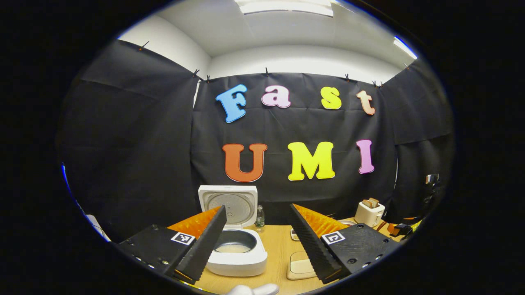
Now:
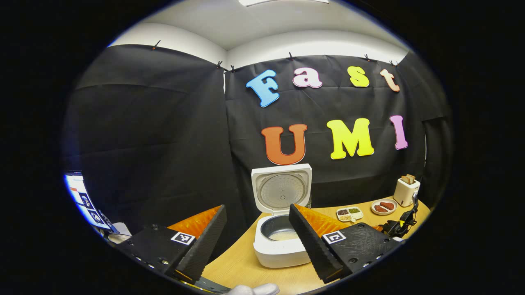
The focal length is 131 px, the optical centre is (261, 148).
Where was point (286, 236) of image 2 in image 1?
[234, 249]
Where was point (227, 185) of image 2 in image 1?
[185, 196]
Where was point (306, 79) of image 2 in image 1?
[275, 98]
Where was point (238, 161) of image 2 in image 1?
[198, 173]
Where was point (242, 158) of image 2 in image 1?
[201, 170]
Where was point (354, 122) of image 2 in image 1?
[316, 145]
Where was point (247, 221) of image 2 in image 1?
hidden
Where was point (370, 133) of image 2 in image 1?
[333, 157]
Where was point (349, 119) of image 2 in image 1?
[312, 142]
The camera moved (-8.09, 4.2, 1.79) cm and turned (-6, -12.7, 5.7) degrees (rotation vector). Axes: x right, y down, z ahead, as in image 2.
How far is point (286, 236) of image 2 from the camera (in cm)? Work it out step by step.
In image 1: (234, 249)
Lens distortion: too large to triangulate
Depth by eye ~ 42.7 cm
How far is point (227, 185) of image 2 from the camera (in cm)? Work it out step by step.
In image 1: (185, 196)
Lens distortion: too large to triangulate
Depth by eye ~ 87.5 cm
